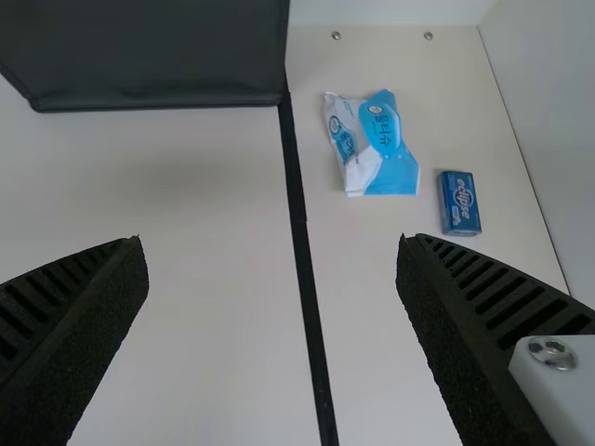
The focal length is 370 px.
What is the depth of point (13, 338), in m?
0.07
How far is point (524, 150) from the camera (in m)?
0.48
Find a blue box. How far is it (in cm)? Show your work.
Pixel: (460, 203)
Endpoints: (454, 171), (462, 235)
Size in pixels = √((462 − 454)² + (235 − 171)²) = 64 px
Physical size ≈ 8.0 cm
Depth = focal length × physical size / size in pixels = 370 × 8.0 / 64 = 46.2 cm
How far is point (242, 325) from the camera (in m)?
0.38
